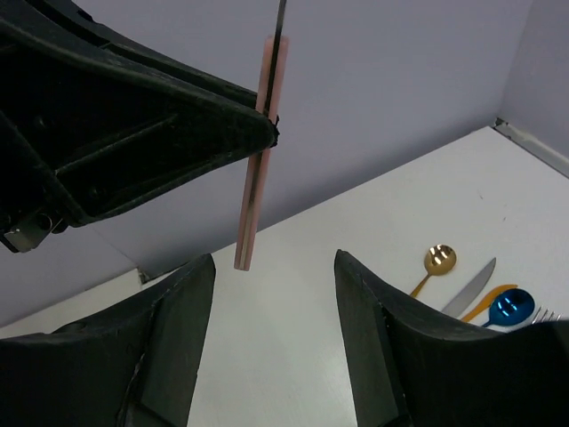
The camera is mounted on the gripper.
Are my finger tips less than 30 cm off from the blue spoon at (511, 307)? no
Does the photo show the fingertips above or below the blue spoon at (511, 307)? above
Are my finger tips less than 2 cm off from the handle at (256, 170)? no
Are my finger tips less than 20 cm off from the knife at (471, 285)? no
